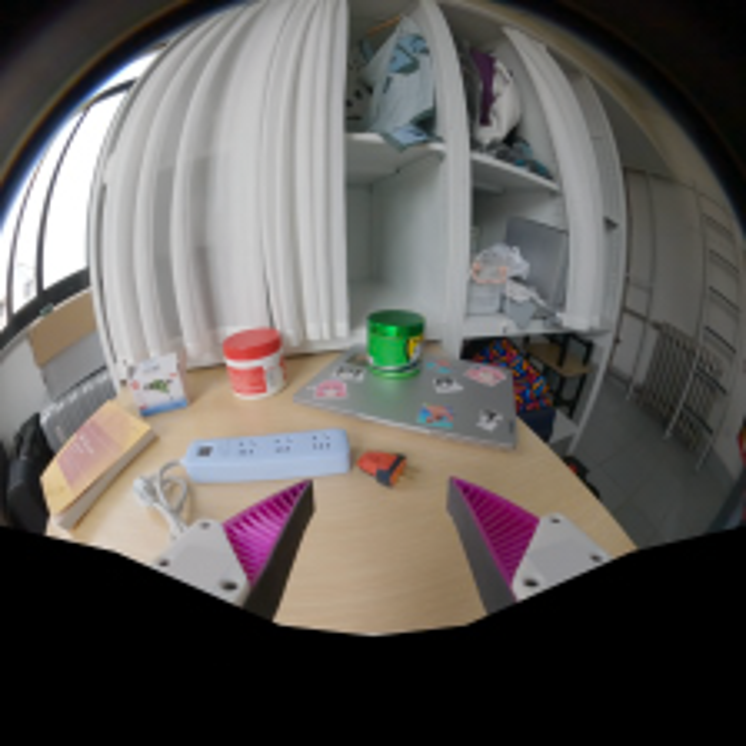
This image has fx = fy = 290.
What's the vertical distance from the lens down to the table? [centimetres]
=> 23.4 centimeters.
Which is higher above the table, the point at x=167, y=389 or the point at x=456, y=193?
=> The point at x=456, y=193.
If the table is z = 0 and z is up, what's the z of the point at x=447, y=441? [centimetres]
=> 0.0 centimeters.
